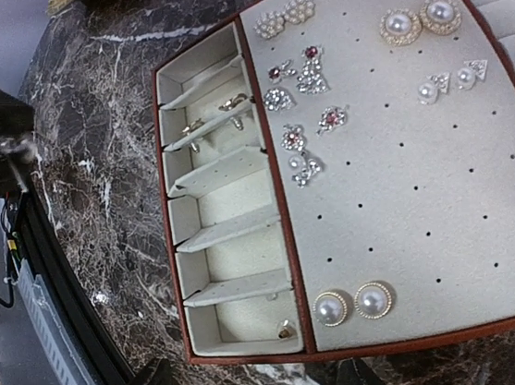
Question: If only the right half of the picture were blacked out, would the sparkly silvery stud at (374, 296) be mostly blacked out too?
[A] yes
[B] no
Answer: A

Question: To bring the sparkly silvery stud to the middle of the view, should the image content be dragged left or right?
[A] left
[B] right
Answer: A

Question: After a top-bottom mirror of this image, would the jewelry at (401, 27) sit in the right or left half?
[A] left
[B] right
Answer: B

Question: Treated as a south-up map, would the sparkly silvery stud lie to the north of the jewelry?
[A] no
[B] yes
Answer: B

Question: Swinging the camera left or right: which one points it more at the jewelry?
[A] right
[B] left
Answer: A

